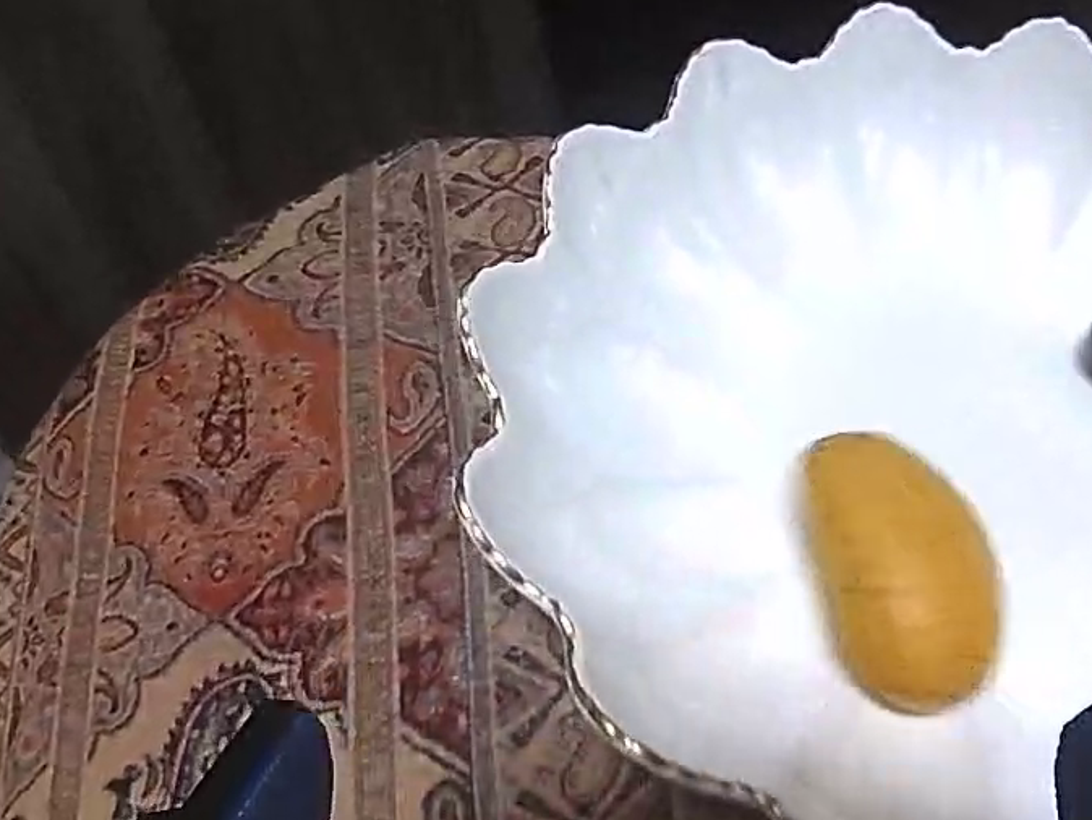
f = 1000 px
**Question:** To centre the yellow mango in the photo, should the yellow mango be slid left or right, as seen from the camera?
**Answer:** Left

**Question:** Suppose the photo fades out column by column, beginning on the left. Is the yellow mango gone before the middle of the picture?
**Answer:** No

